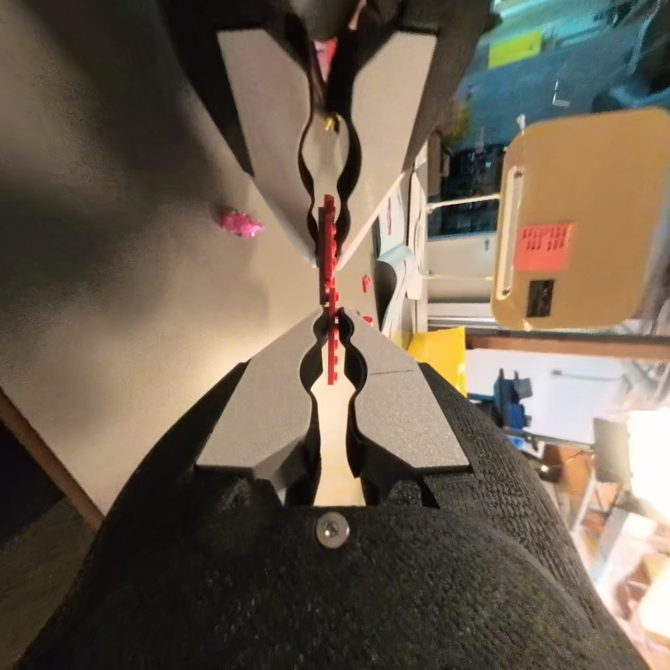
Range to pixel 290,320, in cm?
20.3
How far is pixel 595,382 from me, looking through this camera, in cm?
432.8
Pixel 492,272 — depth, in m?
3.812
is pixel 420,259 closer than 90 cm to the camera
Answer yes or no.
Yes.
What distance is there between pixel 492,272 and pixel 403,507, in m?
4.410
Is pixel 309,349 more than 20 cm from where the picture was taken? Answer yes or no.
No.
